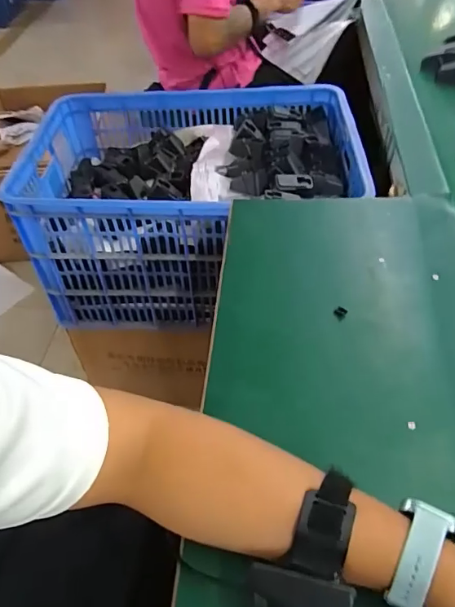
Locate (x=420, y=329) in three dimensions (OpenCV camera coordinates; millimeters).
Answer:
(202, 28, 485)

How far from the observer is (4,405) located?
25.7 centimetres

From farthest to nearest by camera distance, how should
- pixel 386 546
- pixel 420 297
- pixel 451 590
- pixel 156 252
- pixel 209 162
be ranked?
pixel 209 162 → pixel 156 252 → pixel 420 297 → pixel 386 546 → pixel 451 590

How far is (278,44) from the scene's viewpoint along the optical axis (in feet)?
4.065

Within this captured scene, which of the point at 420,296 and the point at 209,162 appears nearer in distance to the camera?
the point at 420,296

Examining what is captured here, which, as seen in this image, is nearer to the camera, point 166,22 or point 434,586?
point 434,586

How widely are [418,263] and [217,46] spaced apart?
2.512 feet

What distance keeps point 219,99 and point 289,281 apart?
0.583 m

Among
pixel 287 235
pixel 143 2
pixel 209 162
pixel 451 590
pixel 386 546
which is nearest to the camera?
pixel 451 590

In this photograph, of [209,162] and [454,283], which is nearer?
[454,283]

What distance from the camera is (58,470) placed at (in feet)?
0.909

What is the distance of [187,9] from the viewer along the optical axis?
1027 millimetres

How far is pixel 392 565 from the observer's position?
29.6cm

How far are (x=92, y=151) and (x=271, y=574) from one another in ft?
3.209

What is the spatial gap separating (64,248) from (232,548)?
61.0 centimetres

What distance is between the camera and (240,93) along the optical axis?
3.159ft

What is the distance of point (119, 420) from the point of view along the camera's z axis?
0.338 meters

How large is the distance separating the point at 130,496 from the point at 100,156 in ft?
2.947

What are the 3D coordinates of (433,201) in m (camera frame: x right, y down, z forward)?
(0.274, -0.135, 0.625)

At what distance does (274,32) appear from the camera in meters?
1.236

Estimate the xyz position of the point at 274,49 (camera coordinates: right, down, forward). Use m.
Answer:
(0.122, -0.663, 1.242)

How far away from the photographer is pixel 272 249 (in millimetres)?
574

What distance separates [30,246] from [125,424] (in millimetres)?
548
